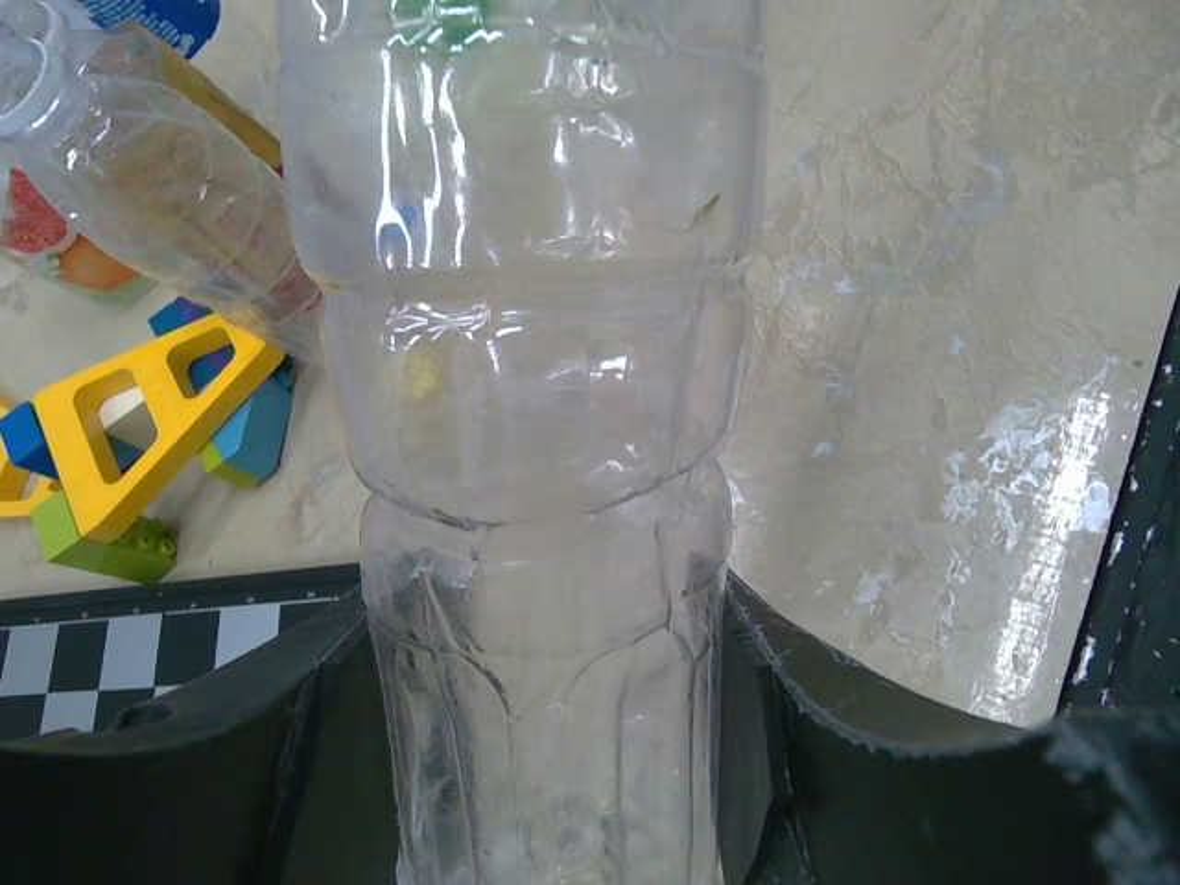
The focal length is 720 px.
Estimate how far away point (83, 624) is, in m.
0.38
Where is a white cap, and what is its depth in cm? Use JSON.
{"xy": [34, 72], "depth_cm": 21.3}
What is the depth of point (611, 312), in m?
0.07
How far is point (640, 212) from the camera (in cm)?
7.5
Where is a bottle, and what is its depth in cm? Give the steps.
Location: (153, 179)
Edges: (118, 256), (211, 116)
Span in pixels = sqrt((211 - 118)**2 + (256 - 116)**2) = 168 px
True span ~ 6.0 cm
Depth = focal length * true span / span in pixels = 720 * 6.0 / 168 = 25.7 cm
